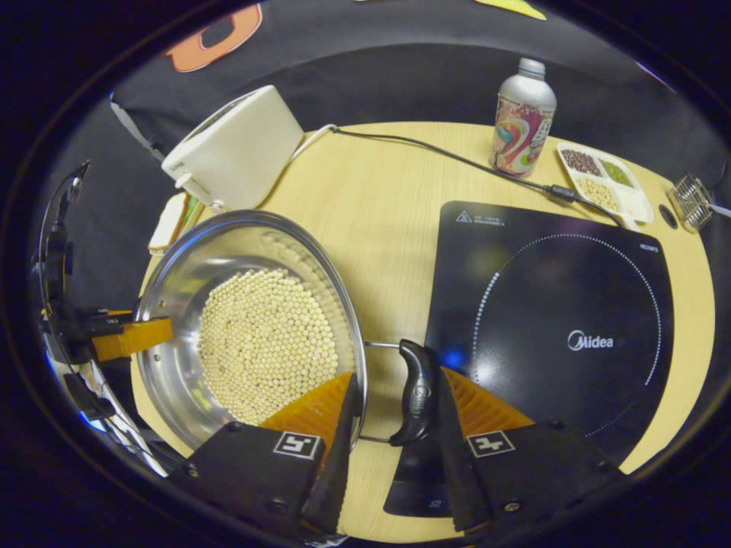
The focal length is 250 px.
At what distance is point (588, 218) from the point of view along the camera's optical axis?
0.206 meters

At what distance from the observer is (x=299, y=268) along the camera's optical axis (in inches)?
8.18

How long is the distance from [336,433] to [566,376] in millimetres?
170

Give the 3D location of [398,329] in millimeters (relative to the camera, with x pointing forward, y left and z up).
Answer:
(225, -31, -59)

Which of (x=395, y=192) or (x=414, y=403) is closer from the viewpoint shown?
(x=414, y=403)

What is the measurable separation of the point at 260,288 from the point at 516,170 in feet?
1.124

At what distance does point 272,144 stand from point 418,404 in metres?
0.390

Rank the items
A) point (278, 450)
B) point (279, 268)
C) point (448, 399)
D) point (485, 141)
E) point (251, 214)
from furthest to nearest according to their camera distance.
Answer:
point (485, 141) > point (279, 268) > point (251, 214) > point (448, 399) > point (278, 450)

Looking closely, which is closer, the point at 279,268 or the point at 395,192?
the point at 279,268

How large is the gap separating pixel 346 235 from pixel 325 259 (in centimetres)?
14.0

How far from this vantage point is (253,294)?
230mm

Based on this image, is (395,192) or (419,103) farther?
(419,103)

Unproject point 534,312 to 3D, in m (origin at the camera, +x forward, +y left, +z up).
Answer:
(0.154, -0.129, -0.033)

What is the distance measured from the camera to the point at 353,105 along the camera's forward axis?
1.314ft

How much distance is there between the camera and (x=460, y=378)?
120 millimetres

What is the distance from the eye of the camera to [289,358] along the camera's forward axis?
0.649 ft

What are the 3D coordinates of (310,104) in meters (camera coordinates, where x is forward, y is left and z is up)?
(0.404, 0.134, 0.420)

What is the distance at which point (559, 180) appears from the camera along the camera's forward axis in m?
0.238

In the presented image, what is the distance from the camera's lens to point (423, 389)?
0.116 m

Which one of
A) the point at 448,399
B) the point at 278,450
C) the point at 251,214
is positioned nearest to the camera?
the point at 278,450

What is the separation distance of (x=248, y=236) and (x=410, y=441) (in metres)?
0.211

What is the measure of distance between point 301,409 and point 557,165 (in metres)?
0.434

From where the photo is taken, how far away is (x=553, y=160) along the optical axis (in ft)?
0.829
